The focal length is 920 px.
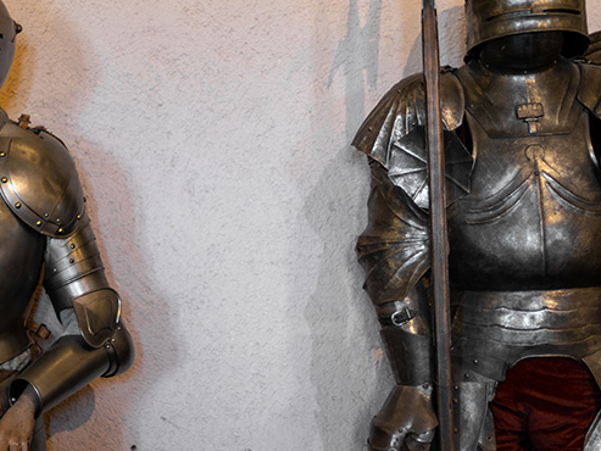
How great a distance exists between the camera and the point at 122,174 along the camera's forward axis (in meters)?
2.40

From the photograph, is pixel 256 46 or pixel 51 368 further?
pixel 256 46

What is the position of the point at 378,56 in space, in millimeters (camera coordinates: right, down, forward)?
(211, -461, 2522)

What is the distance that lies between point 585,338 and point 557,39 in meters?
0.69

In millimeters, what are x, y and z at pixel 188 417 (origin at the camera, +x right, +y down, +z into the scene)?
(-298, 506, 2441)

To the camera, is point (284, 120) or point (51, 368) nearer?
point (51, 368)

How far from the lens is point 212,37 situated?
8.02 feet

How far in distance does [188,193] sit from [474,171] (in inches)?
29.1

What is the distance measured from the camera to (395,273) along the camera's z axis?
220cm

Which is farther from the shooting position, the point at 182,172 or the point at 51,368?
the point at 182,172

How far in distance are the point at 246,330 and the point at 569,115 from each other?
0.97 m

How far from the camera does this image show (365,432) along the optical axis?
2502mm

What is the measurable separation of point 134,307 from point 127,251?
149 millimetres

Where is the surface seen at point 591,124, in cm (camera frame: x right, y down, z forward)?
(69, -24, 228)

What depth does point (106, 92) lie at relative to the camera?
2.40m

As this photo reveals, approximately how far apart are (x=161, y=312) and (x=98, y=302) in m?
0.41

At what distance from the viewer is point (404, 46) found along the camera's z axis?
2532 mm

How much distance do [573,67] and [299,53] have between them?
69cm

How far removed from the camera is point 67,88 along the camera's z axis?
2373mm

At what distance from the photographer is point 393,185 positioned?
2243 mm

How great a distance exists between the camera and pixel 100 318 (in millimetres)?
2014
